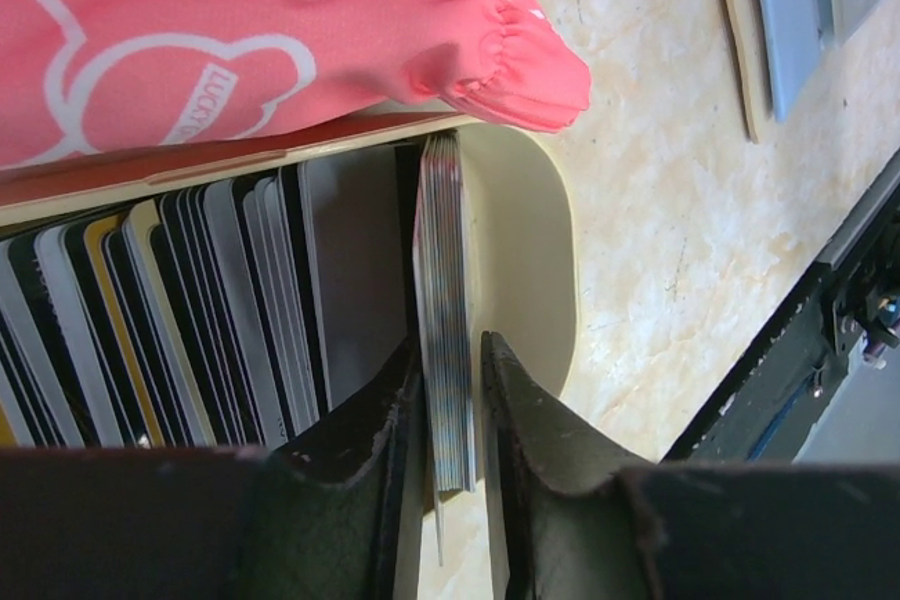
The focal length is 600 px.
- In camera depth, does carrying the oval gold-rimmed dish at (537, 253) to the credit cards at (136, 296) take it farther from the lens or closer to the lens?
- Closer.
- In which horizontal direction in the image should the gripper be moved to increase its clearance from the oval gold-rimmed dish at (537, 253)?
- Left.
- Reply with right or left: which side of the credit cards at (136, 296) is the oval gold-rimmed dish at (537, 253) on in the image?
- Right.
